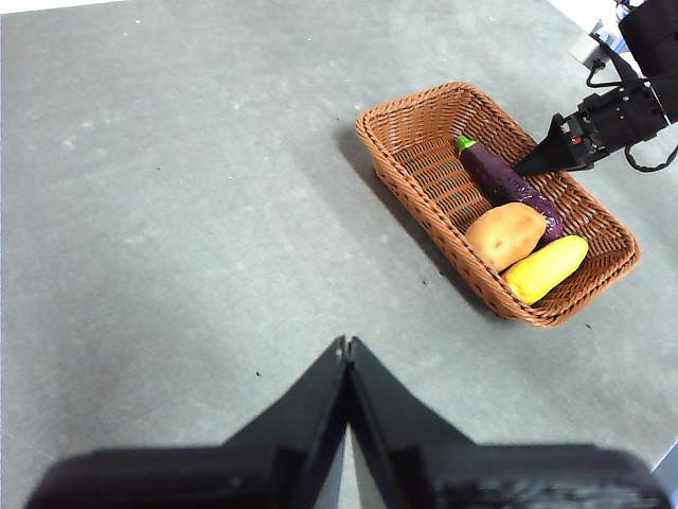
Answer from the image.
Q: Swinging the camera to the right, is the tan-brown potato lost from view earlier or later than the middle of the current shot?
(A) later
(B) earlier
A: (A) later
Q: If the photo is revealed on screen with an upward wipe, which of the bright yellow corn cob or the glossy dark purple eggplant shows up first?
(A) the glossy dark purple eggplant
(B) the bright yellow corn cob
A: (B) the bright yellow corn cob
